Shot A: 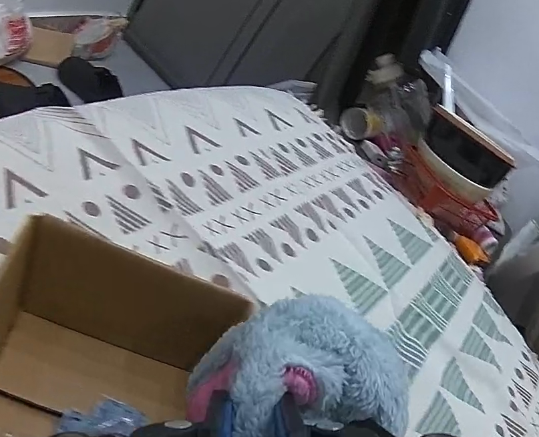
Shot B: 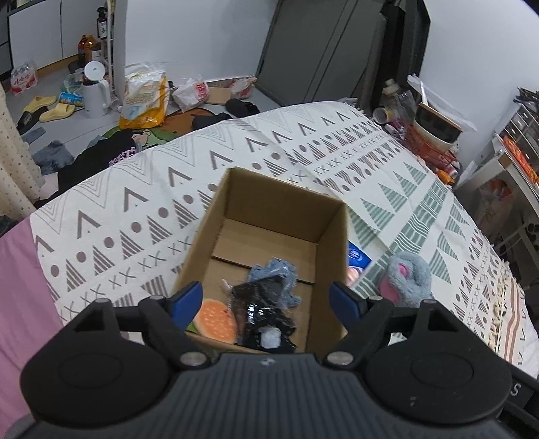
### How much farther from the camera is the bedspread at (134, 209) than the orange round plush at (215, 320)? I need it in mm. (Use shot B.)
86 mm

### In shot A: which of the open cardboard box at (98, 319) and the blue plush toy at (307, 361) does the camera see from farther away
the open cardboard box

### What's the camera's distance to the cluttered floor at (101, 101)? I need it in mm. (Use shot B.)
967 mm

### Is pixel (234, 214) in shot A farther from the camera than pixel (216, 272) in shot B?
yes

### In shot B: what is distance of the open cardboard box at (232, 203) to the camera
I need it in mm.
340 mm

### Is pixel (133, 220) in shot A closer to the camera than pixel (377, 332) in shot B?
no

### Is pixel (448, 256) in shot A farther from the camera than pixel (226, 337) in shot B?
yes

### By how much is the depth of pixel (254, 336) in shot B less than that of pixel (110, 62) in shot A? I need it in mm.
1235 mm

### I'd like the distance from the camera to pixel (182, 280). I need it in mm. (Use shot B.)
205 mm

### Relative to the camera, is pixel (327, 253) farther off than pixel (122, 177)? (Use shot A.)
yes

